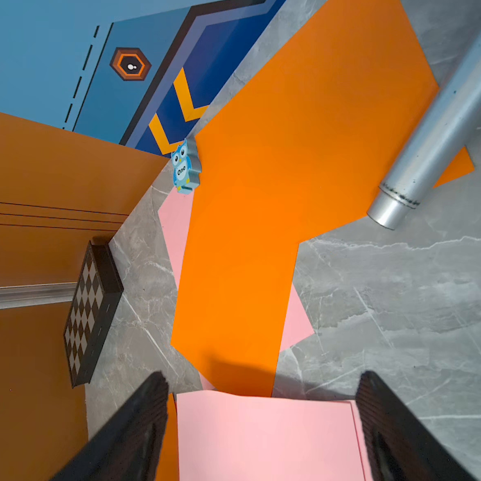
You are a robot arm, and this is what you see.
Question: Side offset from my fingertips to the orange sheet located at (300, 147)? Report lengths in mm. A rough figure will do. Spell it out.
Answer: Right thirty-seven millimetres

Question: fingertips—the blue owl block distance? Report lengths in mm. A rough figure will do. Spell it out.
Answer: Three hundred seventy-four millimetres

Question: Please find the distance between the pink sheet located at (259, 439) and the gripper's fingertips. Report lengths in mm. A rough figure will do. Spell it out.
Answer: Two hundred sixty-eight millimetres

Question: From the tips of the fingers, how far forward along the approach axis is the orange sheet located at (300, 147)? Report lengths in mm. A rough figure will do. Spell it out.
Answer: Two hundred forty millimetres

Question: Do the fingers need to come up or go down in the wrist cam's view to aim at the orange sheet located at (300, 147)?
Answer: Up

